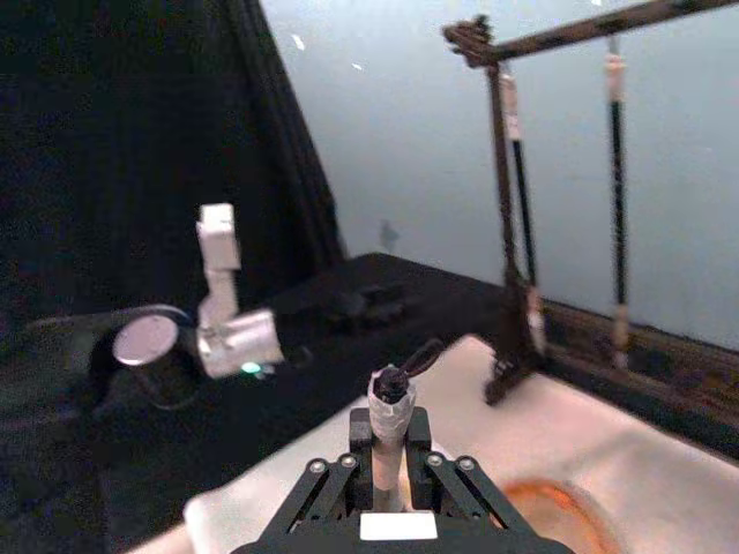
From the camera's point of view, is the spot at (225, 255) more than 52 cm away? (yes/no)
No.
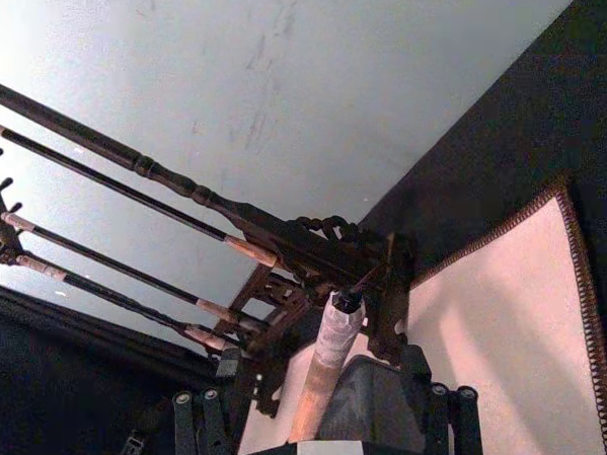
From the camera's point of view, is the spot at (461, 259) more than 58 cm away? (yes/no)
No.
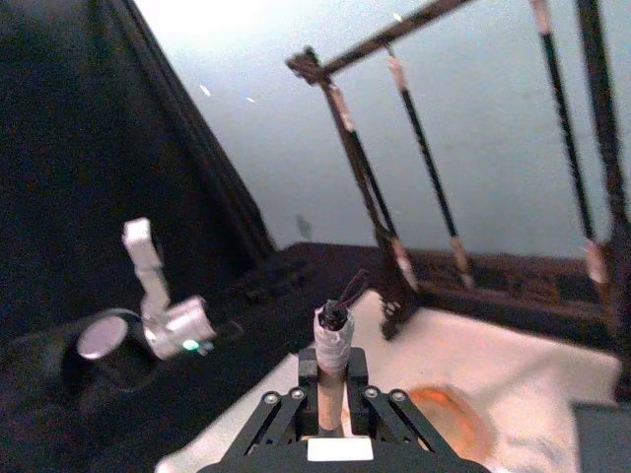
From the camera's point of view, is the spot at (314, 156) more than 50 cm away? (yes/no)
Yes.
